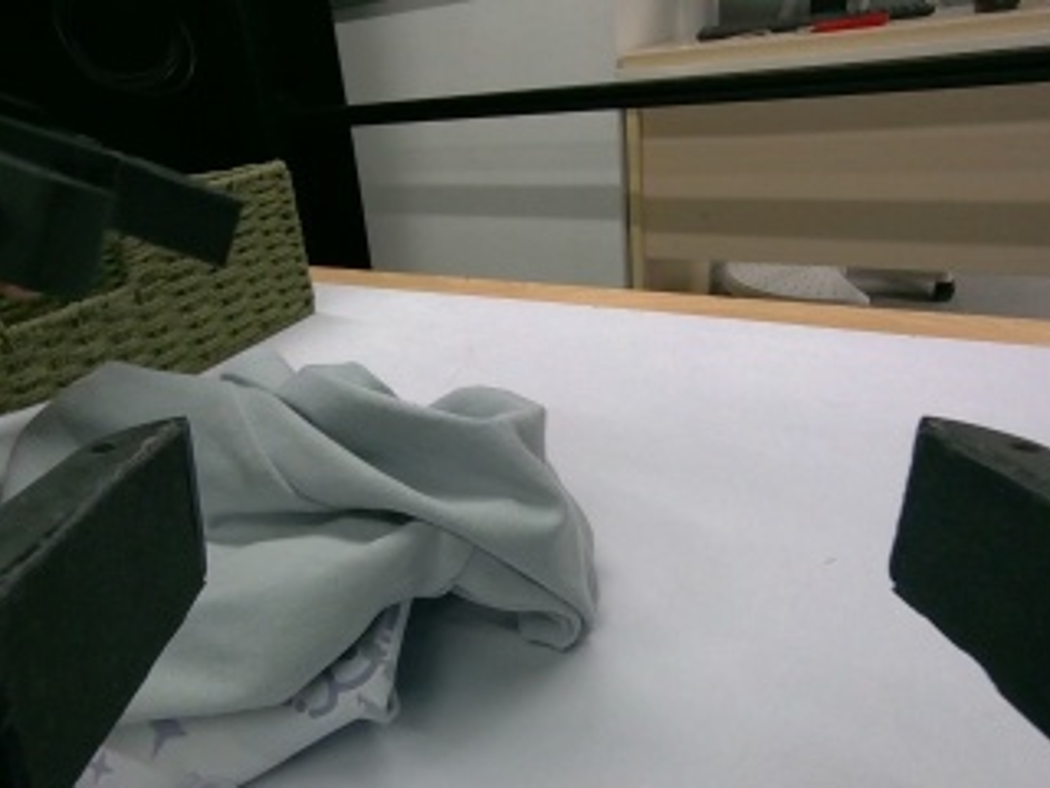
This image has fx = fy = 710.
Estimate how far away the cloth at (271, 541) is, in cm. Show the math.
Actual span ~ 10.7 cm
Opposite edges: (205, 378), (345, 722)
Apparent span = sqrt((345 - 205)**2 + (722 - 378)**2) = 371 px
Distance from the camera = focal length * actual span / apparent span = 710 * 10.7 / 371 = 20.5 cm
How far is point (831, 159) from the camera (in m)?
1.336
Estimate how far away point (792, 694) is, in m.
0.207
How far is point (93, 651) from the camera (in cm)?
7.0
